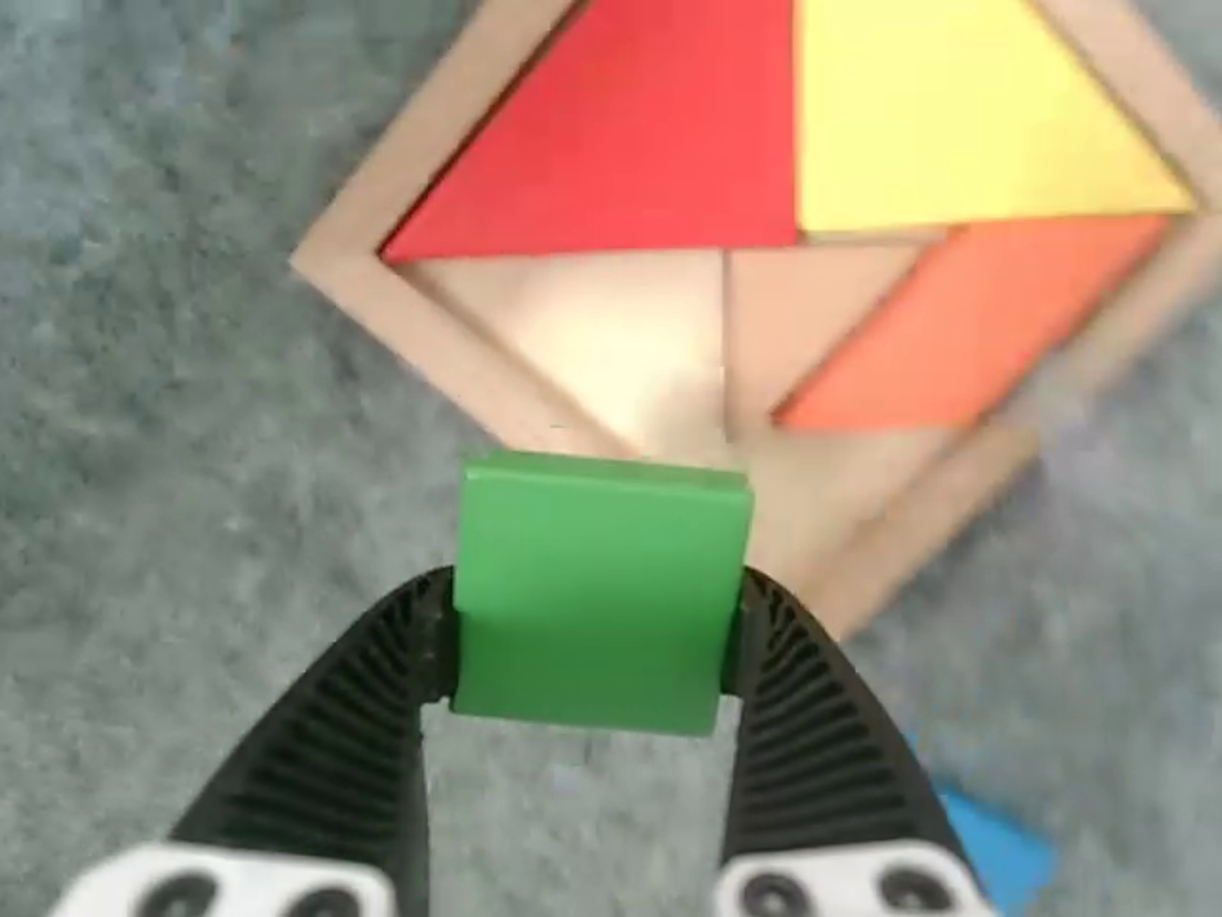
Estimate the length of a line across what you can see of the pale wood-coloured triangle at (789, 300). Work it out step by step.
True size: about 2.5 cm
Edges: (735, 252), (836, 343)
Size in the image = sqrt((836 - 735)^2 + (343 - 252)^2) = 136 px
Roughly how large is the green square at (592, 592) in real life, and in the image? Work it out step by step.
True size: about 3.7 cm
Edges: (458, 579), (733, 606)
Size in the image = sqrt((733 - 458)^2 + (606 - 579)^2) = 276 px
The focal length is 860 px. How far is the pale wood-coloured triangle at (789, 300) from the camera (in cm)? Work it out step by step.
Depth = focal length * true size / size in the image = 860 * 2.5 / 136 = 15.8 cm
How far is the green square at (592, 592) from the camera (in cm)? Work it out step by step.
Depth = focal length * true size / size in the image = 860 * 3.7 / 276 = 11.5 cm
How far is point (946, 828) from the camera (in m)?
0.082
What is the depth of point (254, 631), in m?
0.171
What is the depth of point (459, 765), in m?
0.183
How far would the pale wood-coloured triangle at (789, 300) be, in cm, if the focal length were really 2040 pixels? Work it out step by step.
Depth = focal length * true size / size in the image = 2040 * 2.5 / 136 = 37.5 cm
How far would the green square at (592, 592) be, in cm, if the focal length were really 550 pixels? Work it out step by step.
Depth = focal length * true size / size in the image = 550 * 3.7 / 276 = 7.4 cm
